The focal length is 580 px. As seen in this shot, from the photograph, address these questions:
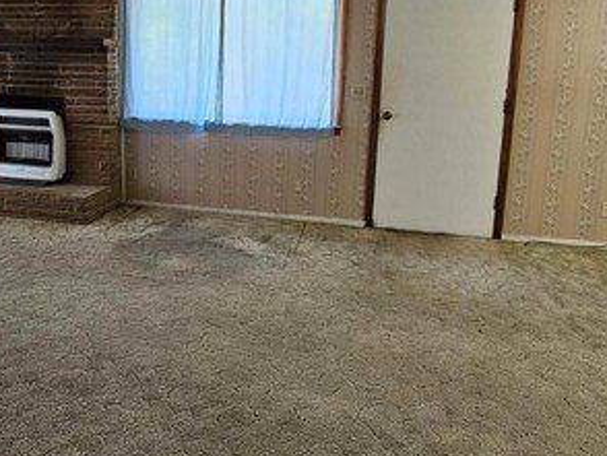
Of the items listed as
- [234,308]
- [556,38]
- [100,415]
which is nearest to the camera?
[100,415]

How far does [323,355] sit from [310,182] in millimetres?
2249

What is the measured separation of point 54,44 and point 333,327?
3416 mm

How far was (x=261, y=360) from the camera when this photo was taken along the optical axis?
9.13 ft

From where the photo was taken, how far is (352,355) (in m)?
2.90

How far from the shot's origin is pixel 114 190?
16.4ft

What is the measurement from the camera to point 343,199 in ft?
16.1

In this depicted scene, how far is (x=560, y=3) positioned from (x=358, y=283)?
2.51m

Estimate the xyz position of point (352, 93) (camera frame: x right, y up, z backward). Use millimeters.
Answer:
(360, 1088, -4648)

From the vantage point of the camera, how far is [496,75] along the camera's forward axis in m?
4.47

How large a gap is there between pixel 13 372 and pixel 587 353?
8.73 ft

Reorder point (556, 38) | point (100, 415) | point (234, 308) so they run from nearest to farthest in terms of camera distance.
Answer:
point (100, 415) → point (234, 308) → point (556, 38)

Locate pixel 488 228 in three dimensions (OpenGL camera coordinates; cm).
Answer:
(137, 4, -481)

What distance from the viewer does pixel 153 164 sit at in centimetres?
504

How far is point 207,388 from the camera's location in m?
2.52

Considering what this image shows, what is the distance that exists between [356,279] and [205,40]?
7.54 ft

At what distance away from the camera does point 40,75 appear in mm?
4809

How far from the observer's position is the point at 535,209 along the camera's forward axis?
4.73m

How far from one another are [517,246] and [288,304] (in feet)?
6.92

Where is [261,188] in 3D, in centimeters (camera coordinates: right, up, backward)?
(-39, 36, -497)

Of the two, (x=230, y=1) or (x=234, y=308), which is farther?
(x=230, y=1)

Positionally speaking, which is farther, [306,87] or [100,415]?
[306,87]

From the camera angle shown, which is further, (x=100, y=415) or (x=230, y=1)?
(x=230, y=1)
